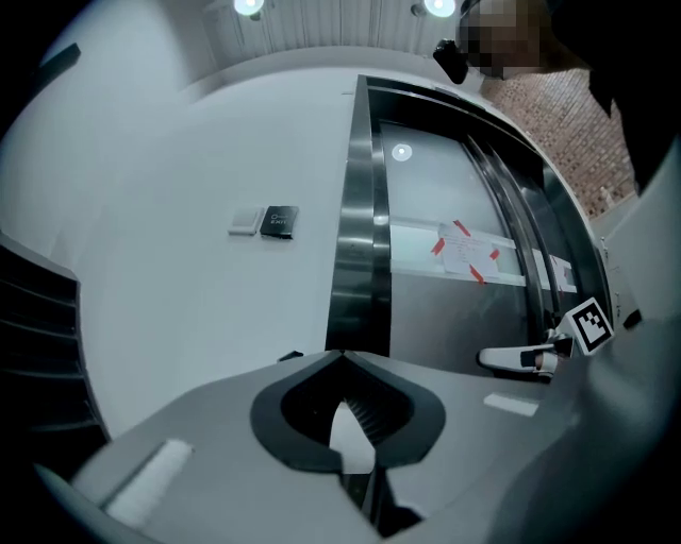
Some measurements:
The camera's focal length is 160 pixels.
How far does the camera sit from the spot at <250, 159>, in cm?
roughly 48.2 centimetres

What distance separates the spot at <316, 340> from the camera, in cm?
roughly 30.2 centimetres

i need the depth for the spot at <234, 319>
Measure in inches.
roughly 12.3 inches

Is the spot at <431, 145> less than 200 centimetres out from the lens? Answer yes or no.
yes

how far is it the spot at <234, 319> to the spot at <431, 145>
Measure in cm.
roughly 136.8 centimetres

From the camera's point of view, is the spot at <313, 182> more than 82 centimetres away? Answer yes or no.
no

